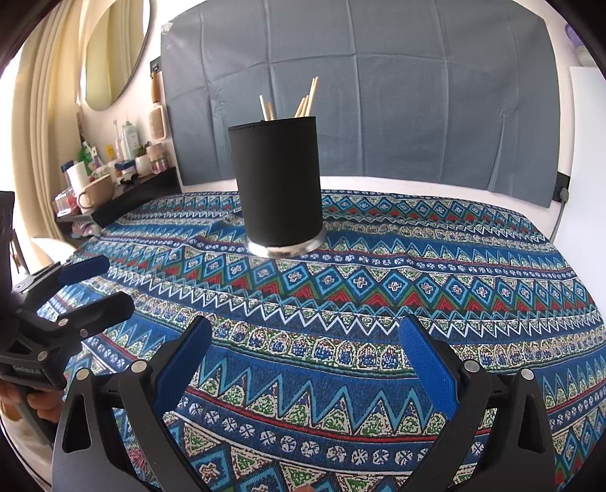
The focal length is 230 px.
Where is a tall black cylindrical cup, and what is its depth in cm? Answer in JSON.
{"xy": [274, 156], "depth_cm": 23.3}
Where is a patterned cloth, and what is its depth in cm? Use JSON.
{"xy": [306, 388], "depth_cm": 14.9}
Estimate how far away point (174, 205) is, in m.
0.512
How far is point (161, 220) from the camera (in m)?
0.450
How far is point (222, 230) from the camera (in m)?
0.372
